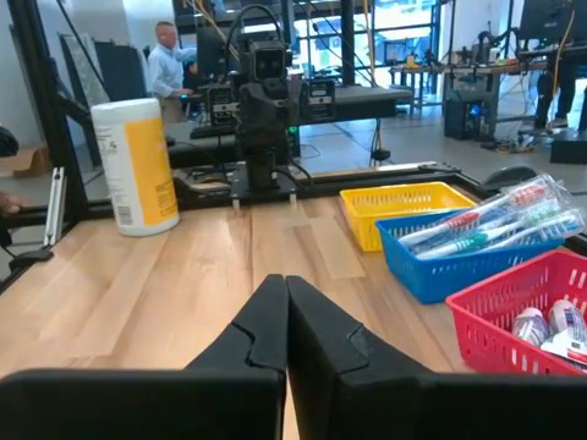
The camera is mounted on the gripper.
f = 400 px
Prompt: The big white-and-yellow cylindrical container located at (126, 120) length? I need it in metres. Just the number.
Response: 0.209

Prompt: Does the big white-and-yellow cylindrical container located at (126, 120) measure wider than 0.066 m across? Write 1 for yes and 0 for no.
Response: 1

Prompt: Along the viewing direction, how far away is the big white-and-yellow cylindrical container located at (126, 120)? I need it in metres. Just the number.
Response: 0.592

